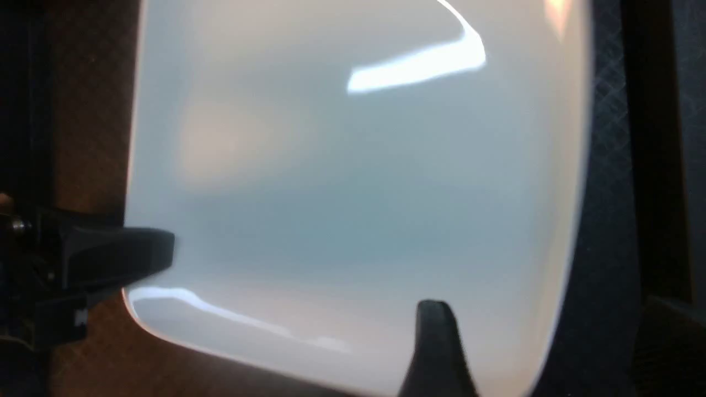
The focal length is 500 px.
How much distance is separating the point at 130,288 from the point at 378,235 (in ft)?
0.486

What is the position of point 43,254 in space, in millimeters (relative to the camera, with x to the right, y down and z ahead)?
(-145, 21, 228)

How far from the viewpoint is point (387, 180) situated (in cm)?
28.1

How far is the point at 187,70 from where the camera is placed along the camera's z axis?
0.993 ft

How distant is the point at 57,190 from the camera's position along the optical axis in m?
0.305

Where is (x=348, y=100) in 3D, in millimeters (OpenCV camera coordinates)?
(-8, -61, 284)

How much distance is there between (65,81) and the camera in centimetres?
30.7

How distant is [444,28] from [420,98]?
0.132 ft

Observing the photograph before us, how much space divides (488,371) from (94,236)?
0.212 metres

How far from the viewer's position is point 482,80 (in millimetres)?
275

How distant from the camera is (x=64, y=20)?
308 mm

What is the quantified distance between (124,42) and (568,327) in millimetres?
302

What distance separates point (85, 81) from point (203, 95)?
2.91 inches

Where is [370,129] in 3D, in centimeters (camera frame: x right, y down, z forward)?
(0.4, -4.4, 28.3)

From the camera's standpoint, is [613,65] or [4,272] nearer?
[4,272]

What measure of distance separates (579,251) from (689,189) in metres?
0.058

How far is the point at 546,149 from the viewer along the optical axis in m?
0.271

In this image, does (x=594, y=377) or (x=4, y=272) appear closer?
(x=4, y=272)

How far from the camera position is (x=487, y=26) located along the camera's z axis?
0.275 metres

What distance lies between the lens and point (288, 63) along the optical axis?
291 millimetres

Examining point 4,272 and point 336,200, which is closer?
point 4,272
